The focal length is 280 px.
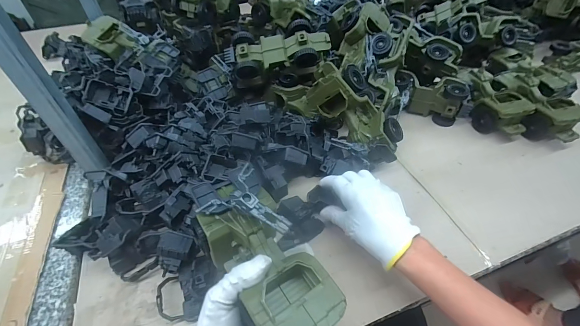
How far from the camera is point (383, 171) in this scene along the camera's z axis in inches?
20.11

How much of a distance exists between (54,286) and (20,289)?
0.121ft

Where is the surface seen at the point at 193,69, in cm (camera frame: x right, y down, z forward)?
(-22.8, -22.1, 65.6)

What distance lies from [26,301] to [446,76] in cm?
79.0

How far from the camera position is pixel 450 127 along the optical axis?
59.4 centimetres

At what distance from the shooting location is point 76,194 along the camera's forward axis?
0.485 m

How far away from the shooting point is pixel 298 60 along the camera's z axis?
1.790 ft

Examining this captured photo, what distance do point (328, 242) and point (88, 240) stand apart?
342mm

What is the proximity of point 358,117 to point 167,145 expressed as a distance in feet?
1.061

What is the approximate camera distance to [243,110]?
50.9cm

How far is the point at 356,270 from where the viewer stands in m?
0.390

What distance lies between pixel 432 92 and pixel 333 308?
514 millimetres

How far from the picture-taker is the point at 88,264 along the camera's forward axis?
1.297ft

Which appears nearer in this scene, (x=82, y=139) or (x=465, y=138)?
(x=82, y=139)

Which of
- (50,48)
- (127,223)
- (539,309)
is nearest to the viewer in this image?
(127,223)

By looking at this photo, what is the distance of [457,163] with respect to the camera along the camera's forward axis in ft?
1.718

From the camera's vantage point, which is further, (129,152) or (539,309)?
(539,309)

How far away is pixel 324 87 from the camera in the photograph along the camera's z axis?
1.486 ft

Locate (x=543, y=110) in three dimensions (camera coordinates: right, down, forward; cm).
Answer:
(47.5, -9.9, 52.0)

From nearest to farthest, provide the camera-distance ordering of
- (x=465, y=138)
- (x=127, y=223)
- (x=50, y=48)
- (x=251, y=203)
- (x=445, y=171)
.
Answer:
1. (x=251, y=203)
2. (x=127, y=223)
3. (x=445, y=171)
4. (x=465, y=138)
5. (x=50, y=48)

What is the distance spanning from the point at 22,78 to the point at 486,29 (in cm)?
87.1

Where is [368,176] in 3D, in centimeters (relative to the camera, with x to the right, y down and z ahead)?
(11.2, 1.9, 39.6)

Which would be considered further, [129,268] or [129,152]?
[129,152]
